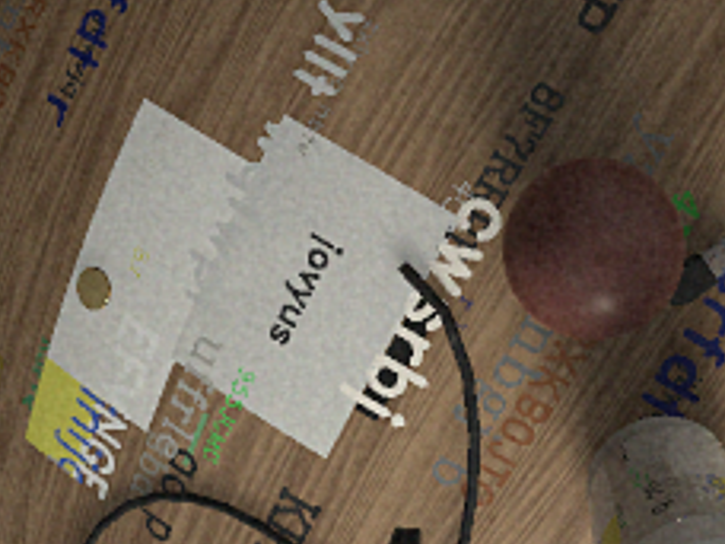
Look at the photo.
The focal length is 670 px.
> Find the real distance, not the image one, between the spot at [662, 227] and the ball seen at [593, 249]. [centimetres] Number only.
2.6
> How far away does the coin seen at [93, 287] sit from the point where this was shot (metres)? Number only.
0.323
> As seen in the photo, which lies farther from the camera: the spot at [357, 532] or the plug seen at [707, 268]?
spot at [357, 532]
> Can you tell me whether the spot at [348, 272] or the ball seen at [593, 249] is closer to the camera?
ball seen at [593, 249]
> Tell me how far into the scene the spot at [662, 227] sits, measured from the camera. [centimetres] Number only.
19.9
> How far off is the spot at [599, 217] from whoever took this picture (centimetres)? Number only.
19.9
